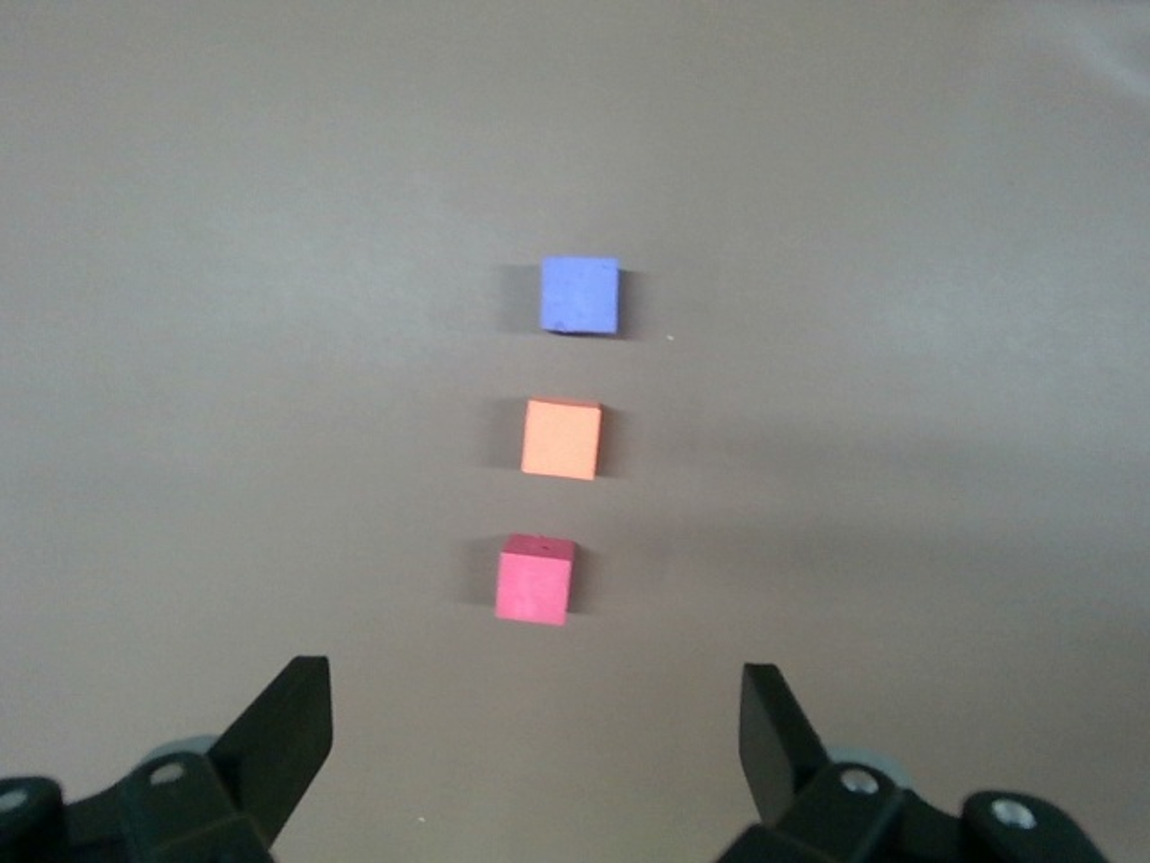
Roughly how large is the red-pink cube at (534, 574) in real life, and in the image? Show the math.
Actual size ≈ 7.8 cm
Edge pixels: (528, 621), (540, 536)
Size in the image = √((540 - 528)² + (621 - 536)²) = 86 px
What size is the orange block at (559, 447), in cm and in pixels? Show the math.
Actual size ≈ 6.1 cm
Edge pixels: (557, 474), (565, 401)
Size in the image = √((565 - 557)² + (474 - 401)²) = 73 px
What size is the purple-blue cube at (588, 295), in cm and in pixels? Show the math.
Actual size ≈ 6.0 cm
Edge pixels: (543, 295), (617, 295)
Size in the image = 617 - 543 = 74 px
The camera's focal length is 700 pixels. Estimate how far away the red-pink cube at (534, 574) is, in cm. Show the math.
Distance from the camera = focal length × actual size / size in the image = 700 × 7.8 / 86 = 63.5 cm
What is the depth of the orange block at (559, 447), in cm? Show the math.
Distance from the camera = focal length × actual size / size in the image = 700 × 6.1 / 73 = 58.5 cm
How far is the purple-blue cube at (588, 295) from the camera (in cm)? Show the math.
Distance from the camera = focal length × actual size / size in the image = 700 × 6.0 / 74 = 56.8 cm
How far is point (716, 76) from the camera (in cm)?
59.7
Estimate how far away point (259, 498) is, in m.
0.66
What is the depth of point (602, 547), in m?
0.65
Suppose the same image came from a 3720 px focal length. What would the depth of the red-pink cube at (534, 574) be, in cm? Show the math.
Distance from the camera = focal length × actual size / size in the image = 3720 × 7.8 / 86 = 337.4 cm
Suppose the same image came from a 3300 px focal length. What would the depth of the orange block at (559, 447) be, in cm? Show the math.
Distance from the camera = focal length × actual size / size in the image = 3300 × 6.1 / 73 = 275.8 cm
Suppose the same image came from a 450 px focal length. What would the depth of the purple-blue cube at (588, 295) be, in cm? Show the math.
Distance from the camera = focal length × actual size / size in the image = 450 × 6.0 / 74 = 36.5 cm
